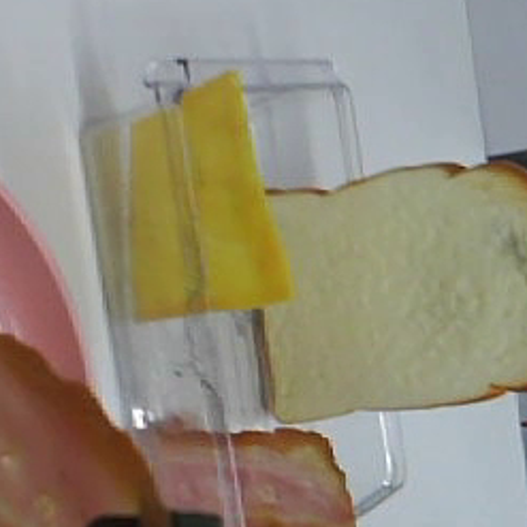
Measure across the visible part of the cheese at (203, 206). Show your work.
Actual size ≈ 7.7 cm
Endpoints: (191, 90), (215, 311)
Apparent size = √((215 - 191)² + (311 - 90)²) = 222 px
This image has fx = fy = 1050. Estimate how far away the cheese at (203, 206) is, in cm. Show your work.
Depth = focal length · actual size / apparent size = 1050 · 7.7 / 222 = 36.4 cm
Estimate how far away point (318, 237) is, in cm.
45.9
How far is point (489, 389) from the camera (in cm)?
42.7
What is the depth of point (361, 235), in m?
0.448
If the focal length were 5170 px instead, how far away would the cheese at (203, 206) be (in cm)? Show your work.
Depth = focal length · actual size / apparent size = 5170 · 7.7 / 222 = 179.3 cm
